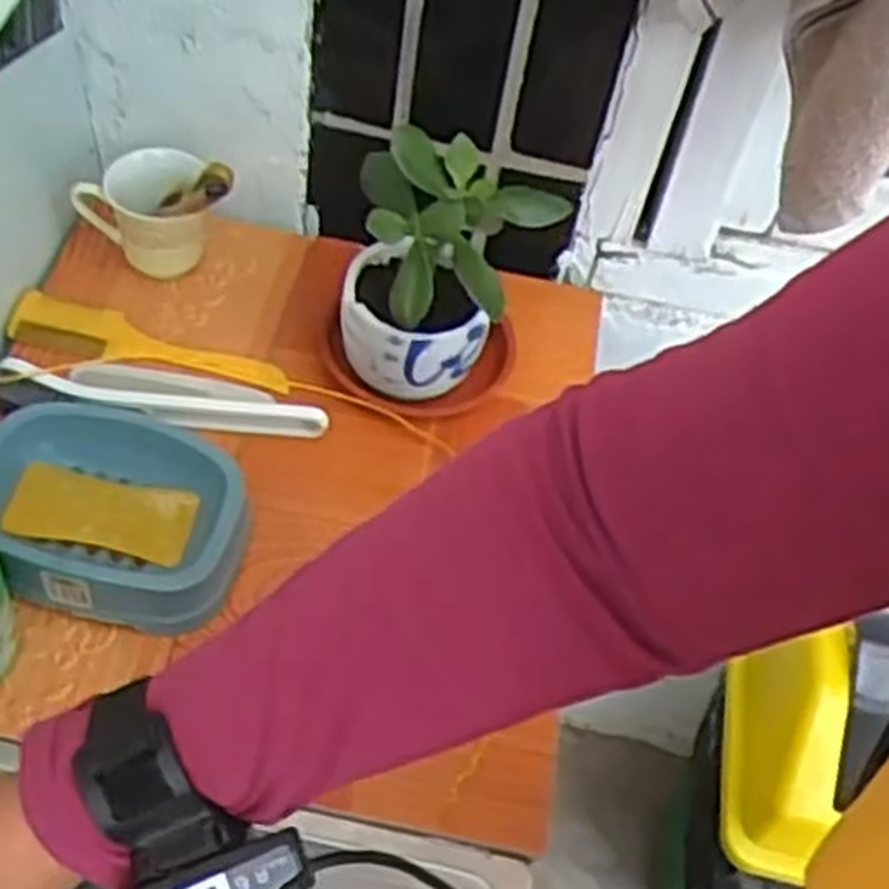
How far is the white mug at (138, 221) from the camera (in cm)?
79.2
